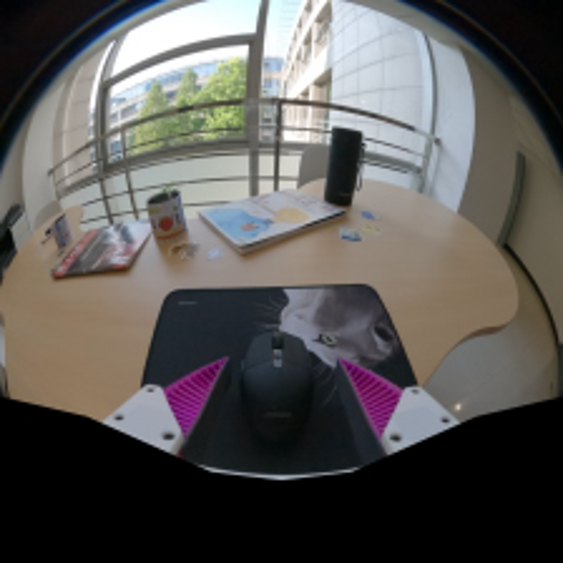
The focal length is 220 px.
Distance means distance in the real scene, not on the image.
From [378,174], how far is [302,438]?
2.037 metres

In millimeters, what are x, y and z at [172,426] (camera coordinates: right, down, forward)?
(-46, 62, 68)

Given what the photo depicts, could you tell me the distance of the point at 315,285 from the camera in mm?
311

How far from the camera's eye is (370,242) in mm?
413

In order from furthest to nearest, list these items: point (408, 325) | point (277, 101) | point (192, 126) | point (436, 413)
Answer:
point (192, 126) → point (277, 101) → point (408, 325) → point (436, 413)

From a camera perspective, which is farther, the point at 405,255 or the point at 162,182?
the point at 162,182

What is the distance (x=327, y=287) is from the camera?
0.305 meters

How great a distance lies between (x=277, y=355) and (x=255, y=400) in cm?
4.5

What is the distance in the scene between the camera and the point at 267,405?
5.86 inches

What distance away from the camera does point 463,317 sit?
26.7 centimetres

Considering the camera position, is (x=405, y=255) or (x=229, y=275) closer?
(x=229, y=275)

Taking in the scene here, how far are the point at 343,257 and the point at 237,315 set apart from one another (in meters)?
0.207

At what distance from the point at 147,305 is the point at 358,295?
0.974ft

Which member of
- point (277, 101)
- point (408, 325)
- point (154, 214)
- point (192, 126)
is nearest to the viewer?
point (408, 325)

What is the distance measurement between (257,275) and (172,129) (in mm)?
1719

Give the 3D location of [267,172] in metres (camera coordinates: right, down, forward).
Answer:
(-0.111, -0.847, 1.569)

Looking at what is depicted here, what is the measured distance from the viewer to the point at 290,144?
1431 millimetres

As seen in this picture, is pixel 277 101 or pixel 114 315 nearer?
pixel 114 315

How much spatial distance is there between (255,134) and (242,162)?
250 millimetres

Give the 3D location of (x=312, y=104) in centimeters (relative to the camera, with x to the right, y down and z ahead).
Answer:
(21.9, -124.5, 116.0)

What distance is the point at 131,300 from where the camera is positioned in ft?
0.879

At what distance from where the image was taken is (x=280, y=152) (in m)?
1.451

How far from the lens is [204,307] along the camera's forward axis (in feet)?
0.874
